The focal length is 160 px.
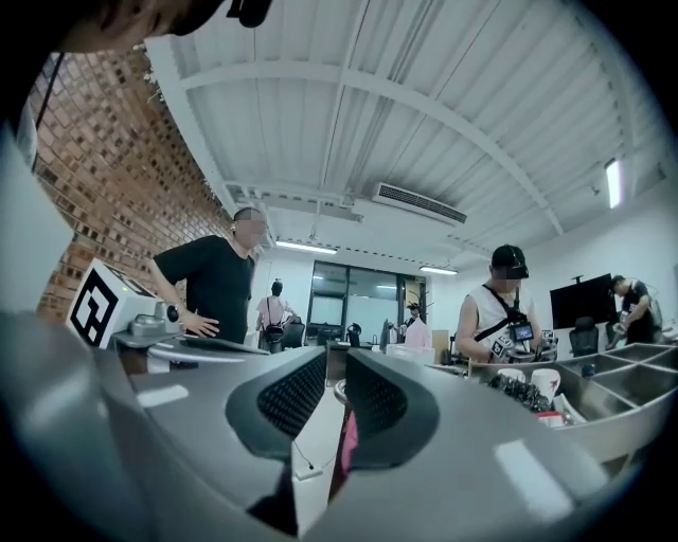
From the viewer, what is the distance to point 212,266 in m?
0.57

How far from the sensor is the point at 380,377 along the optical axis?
0.06m

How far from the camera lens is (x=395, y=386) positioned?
0.05 m

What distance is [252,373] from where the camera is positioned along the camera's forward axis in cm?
6.3

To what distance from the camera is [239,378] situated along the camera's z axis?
2.23 inches

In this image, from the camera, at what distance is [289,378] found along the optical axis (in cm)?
6.8

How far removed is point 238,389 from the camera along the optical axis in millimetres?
50
